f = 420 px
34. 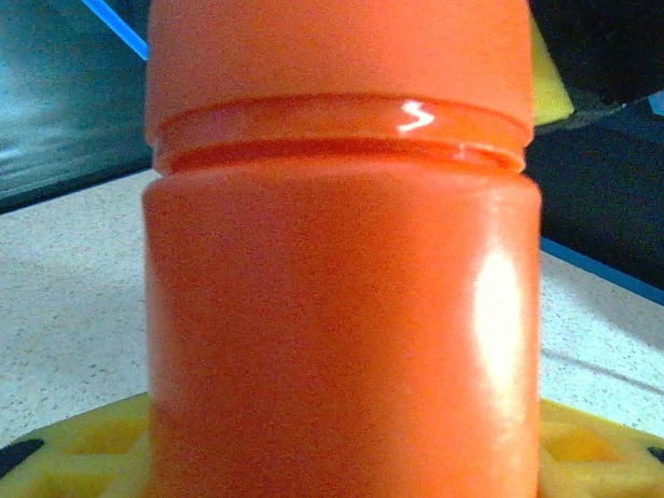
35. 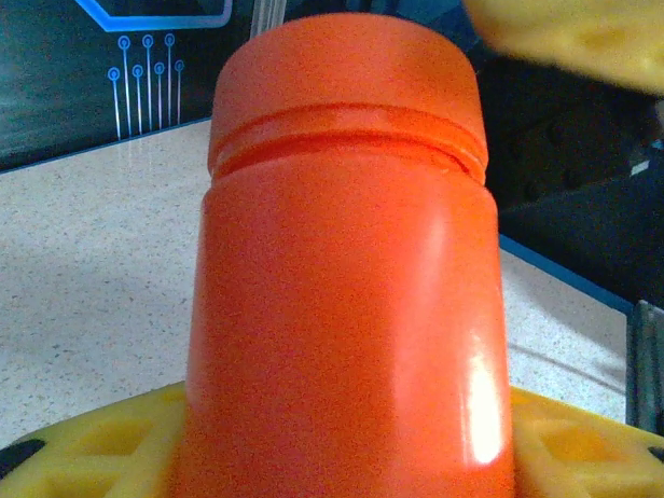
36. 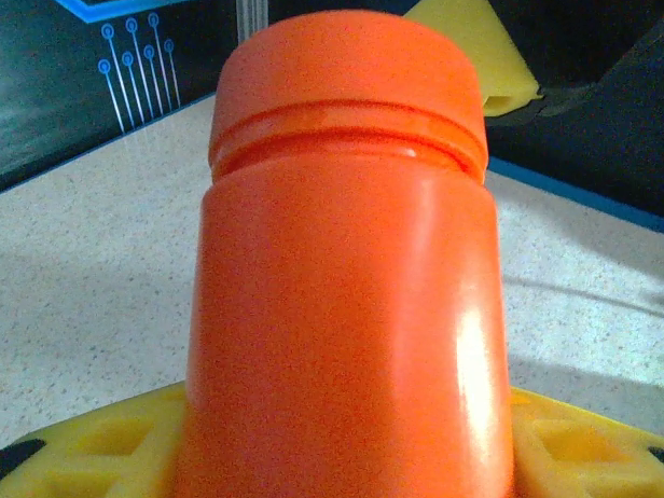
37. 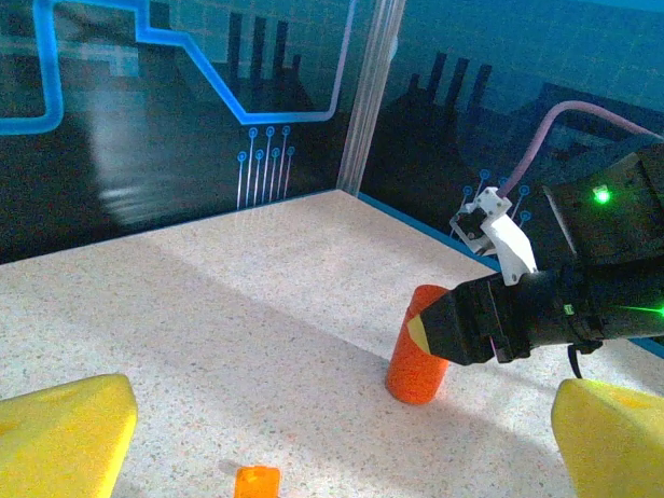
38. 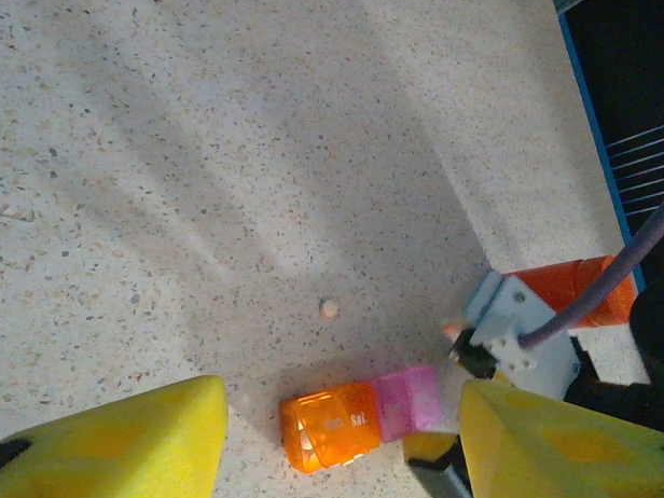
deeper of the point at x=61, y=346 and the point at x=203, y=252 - The point at x=203, y=252.
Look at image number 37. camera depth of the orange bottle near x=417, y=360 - 384 mm.
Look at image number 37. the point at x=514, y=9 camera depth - 638 mm.
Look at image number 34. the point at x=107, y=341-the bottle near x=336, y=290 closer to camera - The bottle near x=336, y=290.
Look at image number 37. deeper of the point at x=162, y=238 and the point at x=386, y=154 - The point at x=386, y=154.
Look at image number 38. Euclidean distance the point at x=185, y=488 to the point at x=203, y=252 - 181 mm.
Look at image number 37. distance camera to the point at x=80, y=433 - 72 mm.
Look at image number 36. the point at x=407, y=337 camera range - 51 mm.
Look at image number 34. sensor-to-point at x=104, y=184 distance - 547 mm.
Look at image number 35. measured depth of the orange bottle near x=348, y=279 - 51 mm.
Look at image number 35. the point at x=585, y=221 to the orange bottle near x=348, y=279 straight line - 659 mm.
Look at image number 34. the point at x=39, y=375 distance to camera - 322 mm.
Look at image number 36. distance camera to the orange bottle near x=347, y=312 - 51 mm.
